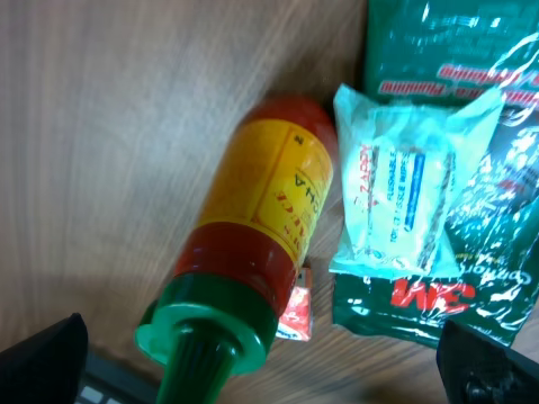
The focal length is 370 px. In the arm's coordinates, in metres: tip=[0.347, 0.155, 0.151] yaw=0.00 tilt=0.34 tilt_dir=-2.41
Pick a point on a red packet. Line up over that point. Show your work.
Red packet: at (296, 320)
Going straight down, the gripper lands at: (313, 161)
Offset right in the picture ≈ -0.005 m
Offset up in the picture ≈ -0.188 m
Picture right, in the arm's axes = (cos(yaw), sin(yaw)) = (cos(0.00), sin(0.00)) = (1.000, 0.000)
Picture up, in the arm's axes = (-sin(yaw), cos(yaw)) = (0.000, 1.000)
Move = offset right × picture right + offset up × picture up = -0.005 × (1.000, 0.000) + (-0.188) × (0.000, 1.000) = (-0.005, -0.188) m
Target = tip + move = (0.347, 0.155) + (-0.005, -0.188) = (0.342, -0.033) m
Length of the move = √((-0.005)² + (-0.188)²) = 0.188 m
Lined up before the move (within 0.02 m)? 0.188 ≥ 0.02, so no
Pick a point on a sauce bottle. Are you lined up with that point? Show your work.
Sauce bottle: at (209, 324)
Going straight down, the gripper lands at: (313, 161)
Offset right in the picture ≈ -0.018 m
Offset up in the picture ≈ -0.013 m
Picture right, in the arm's axes = (cos(yaw), sin(yaw)) = (cos(0.00), sin(0.00)) = (1.000, 0.000)
Picture up, in the arm's axes = (-sin(yaw), cos(yaw)) = (0.000, 1.000)
Move = offset right × picture right + offset up × picture up = -0.018 × (1.000, 0.000) + (-0.013) × (0.000, 1.000) = (-0.018, -0.013) m
Target = tip + move = (0.347, 0.155) + (-0.018, -0.013) = (0.329, 0.142) m
Length of the move = √((-0.018)² + (-0.013)²) = 0.022 m
Lined up (within 0.02 m)? 0.022 ≥ 0.02, so no
